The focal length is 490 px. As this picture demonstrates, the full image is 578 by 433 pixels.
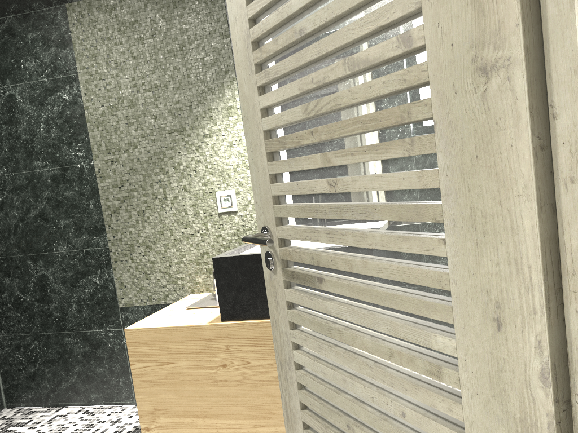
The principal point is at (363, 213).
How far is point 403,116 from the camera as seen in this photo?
0.97m

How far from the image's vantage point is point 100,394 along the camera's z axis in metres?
3.34

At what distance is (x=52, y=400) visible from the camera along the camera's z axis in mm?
3423

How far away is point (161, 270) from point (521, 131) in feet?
9.44

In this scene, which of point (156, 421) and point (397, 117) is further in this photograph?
point (156, 421)

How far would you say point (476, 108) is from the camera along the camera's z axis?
0.82 metres

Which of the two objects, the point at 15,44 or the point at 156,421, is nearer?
the point at 156,421

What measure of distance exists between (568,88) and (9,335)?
4.02m

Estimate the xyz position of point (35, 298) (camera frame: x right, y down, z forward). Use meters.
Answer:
(-2.22, 0.58, 3.35)

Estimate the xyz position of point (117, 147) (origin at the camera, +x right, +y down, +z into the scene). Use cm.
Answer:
(-154, -41, 311)

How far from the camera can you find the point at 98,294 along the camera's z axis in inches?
128

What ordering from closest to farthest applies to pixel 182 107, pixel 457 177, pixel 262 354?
1. pixel 457 177
2. pixel 262 354
3. pixel 182 107

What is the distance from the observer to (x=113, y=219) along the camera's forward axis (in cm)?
317

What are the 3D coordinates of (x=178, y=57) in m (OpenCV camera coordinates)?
(-1.11, -0.94, 2.96)

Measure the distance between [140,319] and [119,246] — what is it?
19.4 inches

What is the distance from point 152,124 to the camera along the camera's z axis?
3.04m

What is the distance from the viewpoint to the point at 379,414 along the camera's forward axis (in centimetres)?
122

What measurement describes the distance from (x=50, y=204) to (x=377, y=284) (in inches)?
117

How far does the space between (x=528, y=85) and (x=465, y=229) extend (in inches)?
10.6

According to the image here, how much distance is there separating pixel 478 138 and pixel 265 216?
2.96ft

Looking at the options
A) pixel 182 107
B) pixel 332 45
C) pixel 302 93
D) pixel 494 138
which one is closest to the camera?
pixel 494 138

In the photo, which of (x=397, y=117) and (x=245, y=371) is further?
(x=245, y=371)

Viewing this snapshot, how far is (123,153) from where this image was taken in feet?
10.2
